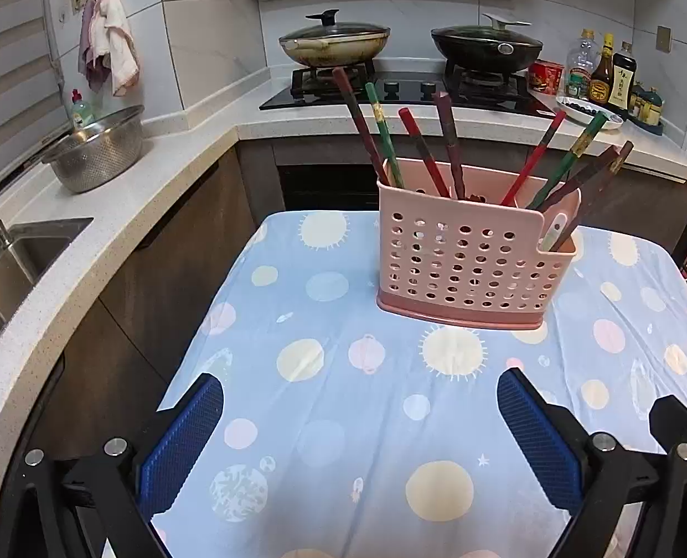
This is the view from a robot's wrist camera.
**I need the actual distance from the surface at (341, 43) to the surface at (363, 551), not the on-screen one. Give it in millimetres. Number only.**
949

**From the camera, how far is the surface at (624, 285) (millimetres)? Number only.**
346

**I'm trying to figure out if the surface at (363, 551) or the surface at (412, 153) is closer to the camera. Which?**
surface at (363, 551)

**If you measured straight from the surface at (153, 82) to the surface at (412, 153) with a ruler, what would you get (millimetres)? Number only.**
666

